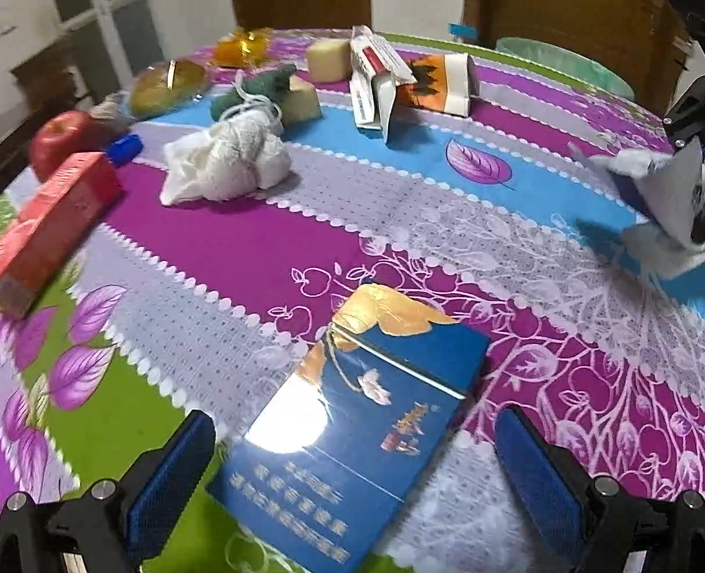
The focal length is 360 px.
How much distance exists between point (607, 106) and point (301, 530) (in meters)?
0.472

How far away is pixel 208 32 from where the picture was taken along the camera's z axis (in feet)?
5.904

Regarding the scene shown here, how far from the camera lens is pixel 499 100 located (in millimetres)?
276

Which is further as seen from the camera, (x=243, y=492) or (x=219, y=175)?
(x=219, y=175)

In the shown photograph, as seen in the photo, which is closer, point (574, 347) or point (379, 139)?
point (574, 347)

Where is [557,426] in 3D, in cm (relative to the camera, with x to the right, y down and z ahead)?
(7.7, 5.1, 11.0)

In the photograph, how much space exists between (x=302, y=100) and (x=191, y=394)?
0.208m

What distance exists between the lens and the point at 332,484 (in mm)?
93

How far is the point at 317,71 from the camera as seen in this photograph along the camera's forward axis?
0.954 feet

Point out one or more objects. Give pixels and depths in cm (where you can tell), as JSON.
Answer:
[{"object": "red apple", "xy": [63, 137]}, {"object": "red carton", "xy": [46, 230]}, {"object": "crumpled white tissue", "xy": [231, 161], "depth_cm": 17.5}, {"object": "flowered tablecloth", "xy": [237, 248], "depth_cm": 17.6}, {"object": "wrapper", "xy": [661, 195]}, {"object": "blue bottle cap", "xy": [124, 147], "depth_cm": 25.8}]

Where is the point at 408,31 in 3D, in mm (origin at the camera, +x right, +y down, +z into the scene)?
(250, -1178, 1322)

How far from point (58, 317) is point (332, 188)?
0.184 meters

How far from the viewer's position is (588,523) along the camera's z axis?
52 millimetres

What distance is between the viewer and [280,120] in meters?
0.231

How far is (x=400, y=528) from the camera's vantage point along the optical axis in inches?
3.76

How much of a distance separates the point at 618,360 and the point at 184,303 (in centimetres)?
20.2

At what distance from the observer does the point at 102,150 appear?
267mm

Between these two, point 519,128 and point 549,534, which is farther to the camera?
point 519,128
